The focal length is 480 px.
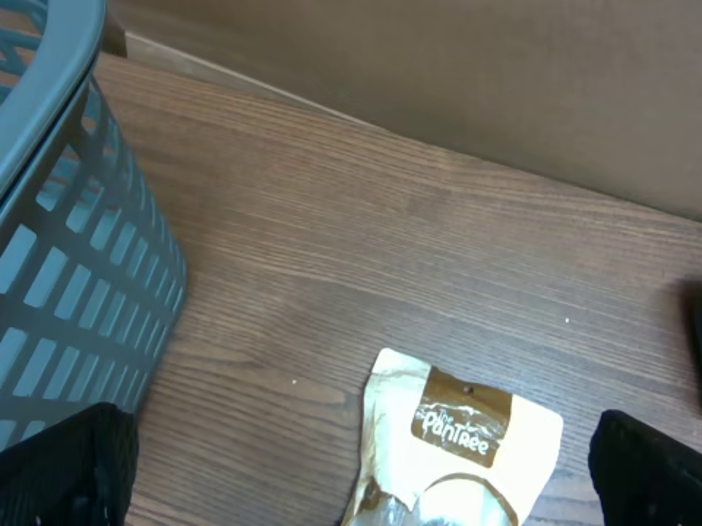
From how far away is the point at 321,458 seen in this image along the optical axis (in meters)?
0.372

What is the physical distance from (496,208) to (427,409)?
20.2 centimetres

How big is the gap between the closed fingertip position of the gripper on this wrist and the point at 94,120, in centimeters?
18.2

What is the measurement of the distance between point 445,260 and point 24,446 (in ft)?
1.263

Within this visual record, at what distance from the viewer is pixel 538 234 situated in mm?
441

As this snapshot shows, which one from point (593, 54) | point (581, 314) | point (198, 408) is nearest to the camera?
point (593, 54)

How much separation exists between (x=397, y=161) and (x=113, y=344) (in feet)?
0.994

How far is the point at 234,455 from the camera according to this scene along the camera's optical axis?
0.372 meters

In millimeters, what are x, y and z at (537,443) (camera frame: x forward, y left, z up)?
(361, -144, -139)

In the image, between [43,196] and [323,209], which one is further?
[323,209]

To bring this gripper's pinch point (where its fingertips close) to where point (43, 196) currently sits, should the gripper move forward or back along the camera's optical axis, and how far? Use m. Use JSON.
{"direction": "forward", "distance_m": 0.102}

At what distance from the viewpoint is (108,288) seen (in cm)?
25.7

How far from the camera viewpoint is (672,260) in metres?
0.432

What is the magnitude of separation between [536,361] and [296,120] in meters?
0.324

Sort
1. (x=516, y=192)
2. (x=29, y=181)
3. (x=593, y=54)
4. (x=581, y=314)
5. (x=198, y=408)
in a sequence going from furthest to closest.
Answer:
(x=516, y=192), (x=581, y=314), (x=198, y=408), (x=593, y=54), (x=29, y=181)

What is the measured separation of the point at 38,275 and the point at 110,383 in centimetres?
11.7

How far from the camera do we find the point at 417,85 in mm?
433

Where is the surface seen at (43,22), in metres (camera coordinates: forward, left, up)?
(0.208, 0.135, 0.105)

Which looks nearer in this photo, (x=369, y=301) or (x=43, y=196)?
(x=43, y=196)

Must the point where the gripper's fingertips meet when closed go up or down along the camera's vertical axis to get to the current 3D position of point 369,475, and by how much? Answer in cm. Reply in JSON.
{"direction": "down", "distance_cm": 12.9}

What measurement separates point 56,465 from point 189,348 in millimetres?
342

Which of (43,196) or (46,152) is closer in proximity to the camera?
(46,152)

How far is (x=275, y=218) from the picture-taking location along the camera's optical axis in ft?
1.464

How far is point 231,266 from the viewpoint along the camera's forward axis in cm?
42.8

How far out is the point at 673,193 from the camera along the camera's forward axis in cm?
42.8

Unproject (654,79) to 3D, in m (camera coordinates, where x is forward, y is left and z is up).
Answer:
(0.333, -0.217, 0.131)

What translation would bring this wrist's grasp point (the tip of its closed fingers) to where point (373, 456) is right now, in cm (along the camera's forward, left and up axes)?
(26.4, -1.7, -11.3)
